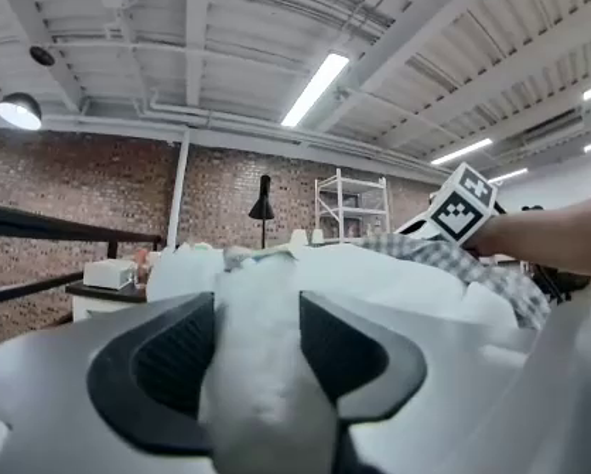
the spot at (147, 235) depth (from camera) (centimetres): 185.1
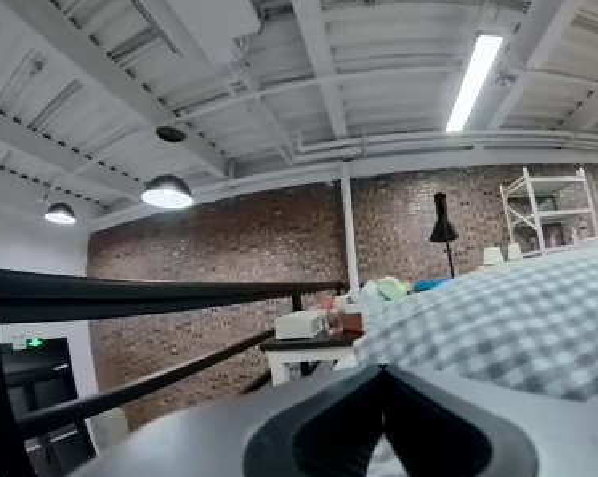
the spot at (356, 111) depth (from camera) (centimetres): 273.2
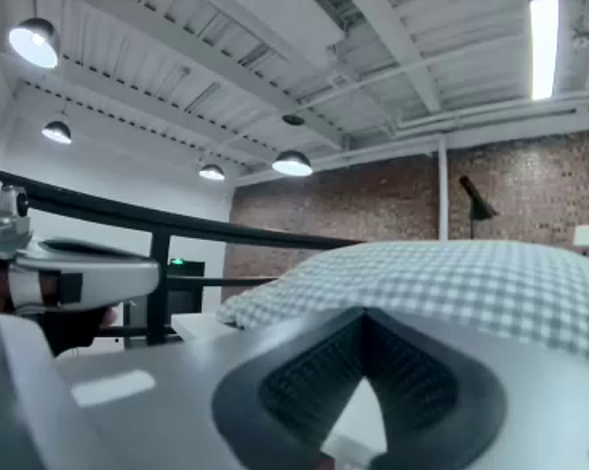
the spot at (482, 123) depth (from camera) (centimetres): 230.2
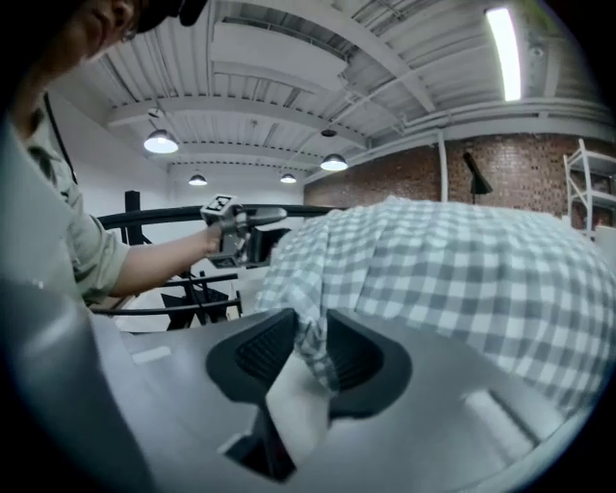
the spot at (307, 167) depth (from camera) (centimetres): 584.7
